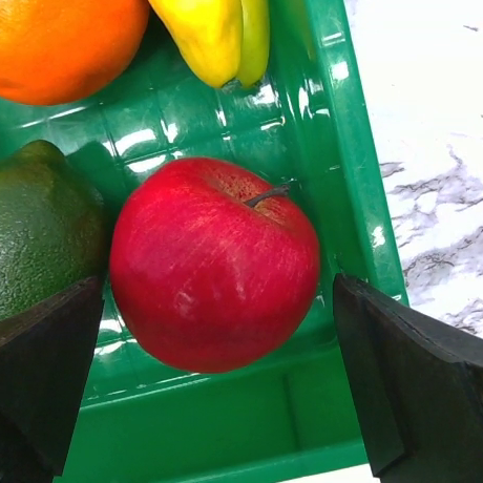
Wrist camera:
**What is the position of the red apple expressed in the camera frame? Axes: x right, y up, z backward. Answer in mm.**
(-6, -10, -124)

**Could you estimate how far the banana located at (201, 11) is from the gripper's fingertips in each direction? Please give signed x, y, z in mm, where the axes are x right, y up, z backward.**
(-5, 88, 24)

